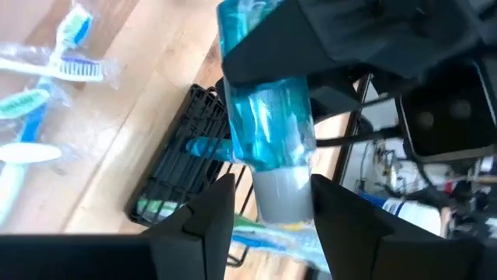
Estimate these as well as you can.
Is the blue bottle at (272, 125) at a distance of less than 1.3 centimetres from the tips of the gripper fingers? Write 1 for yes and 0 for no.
0
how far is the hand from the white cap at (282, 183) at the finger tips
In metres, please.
Around 0.015 metres.
